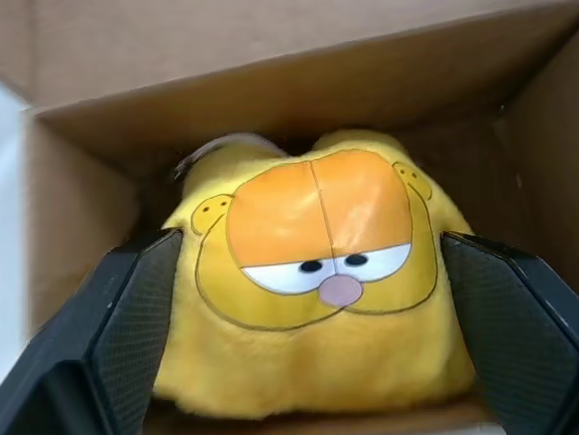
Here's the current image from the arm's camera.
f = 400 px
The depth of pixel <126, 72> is 10.2cm.
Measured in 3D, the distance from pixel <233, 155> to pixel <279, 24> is 3.7cm.
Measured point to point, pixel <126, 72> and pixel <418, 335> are 9.7cm apart.
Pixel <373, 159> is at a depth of 10.2cm.
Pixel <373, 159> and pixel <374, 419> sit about 6.2cm from each other.
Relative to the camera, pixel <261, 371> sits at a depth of 9.1cm.
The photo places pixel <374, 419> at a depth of 8.9cm.
